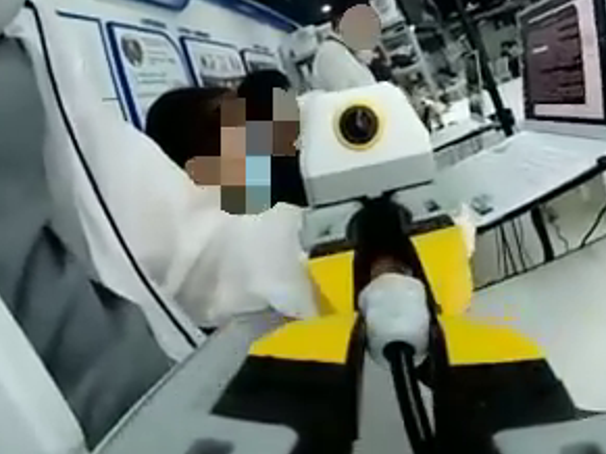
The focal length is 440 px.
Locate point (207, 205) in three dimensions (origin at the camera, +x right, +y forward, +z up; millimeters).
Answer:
(-87, 391, 17)

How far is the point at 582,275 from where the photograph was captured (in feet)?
1.698

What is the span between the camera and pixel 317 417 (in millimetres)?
78

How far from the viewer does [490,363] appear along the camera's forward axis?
8.7cm

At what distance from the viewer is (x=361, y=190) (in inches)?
9.81

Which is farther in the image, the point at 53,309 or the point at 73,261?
the point at 73,261

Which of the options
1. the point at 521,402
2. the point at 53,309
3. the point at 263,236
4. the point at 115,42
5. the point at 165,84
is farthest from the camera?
the point at 165,84

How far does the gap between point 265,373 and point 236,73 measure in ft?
11.238

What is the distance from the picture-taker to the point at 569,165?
0.522 metres

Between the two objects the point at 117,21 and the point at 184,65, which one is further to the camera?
the point at 184,65

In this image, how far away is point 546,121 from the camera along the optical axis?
691 millimetres

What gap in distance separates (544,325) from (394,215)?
1.221ft

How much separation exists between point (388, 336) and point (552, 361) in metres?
0.398

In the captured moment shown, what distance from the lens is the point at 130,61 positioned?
2.077 metres

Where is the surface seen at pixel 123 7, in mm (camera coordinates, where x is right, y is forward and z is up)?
(-1073, 2103, 1132)

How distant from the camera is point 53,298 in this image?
9.31 inches

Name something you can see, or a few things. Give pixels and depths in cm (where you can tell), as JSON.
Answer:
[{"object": "gland", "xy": [394, 311], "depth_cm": 12.4}, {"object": "short black cable", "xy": [409, 407]}]

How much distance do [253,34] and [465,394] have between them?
4.166m
